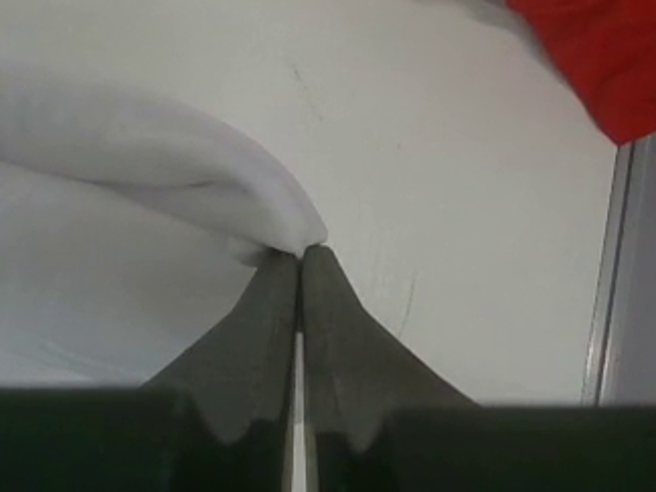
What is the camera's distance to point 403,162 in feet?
1.589

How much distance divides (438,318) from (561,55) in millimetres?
187

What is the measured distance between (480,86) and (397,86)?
0.060 meters

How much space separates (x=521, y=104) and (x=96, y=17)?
0.900ft

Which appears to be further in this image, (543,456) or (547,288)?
(547,288)

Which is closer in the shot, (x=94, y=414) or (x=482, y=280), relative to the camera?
(x=94, y=414)

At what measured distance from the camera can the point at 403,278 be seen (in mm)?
484

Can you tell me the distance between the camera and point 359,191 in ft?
1.552

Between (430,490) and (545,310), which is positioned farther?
(545,310)

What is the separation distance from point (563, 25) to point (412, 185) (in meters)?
0.135

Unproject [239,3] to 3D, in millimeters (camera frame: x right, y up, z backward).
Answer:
(-51, 141, -445)

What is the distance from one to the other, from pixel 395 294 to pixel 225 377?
15.73 inches

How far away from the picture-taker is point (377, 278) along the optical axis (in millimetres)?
478

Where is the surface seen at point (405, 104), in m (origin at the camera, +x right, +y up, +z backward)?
(0.048, 0.088, -0.485)

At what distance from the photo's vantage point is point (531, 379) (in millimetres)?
521

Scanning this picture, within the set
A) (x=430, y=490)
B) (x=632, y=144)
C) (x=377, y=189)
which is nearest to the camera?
(x=430, y=490)

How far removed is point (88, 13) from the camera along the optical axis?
0.414m

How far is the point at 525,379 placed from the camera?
51.9 cm

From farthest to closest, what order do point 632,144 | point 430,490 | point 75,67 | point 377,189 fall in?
1. point 632,144
2. point 377,189
3. point 75,67
4. point 430,490

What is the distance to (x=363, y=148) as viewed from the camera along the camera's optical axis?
47.4 cm

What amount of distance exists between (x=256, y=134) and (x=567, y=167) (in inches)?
8.59

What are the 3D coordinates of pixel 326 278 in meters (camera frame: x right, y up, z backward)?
(0.000, -0.005, -0.122)

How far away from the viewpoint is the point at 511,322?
1.686ft
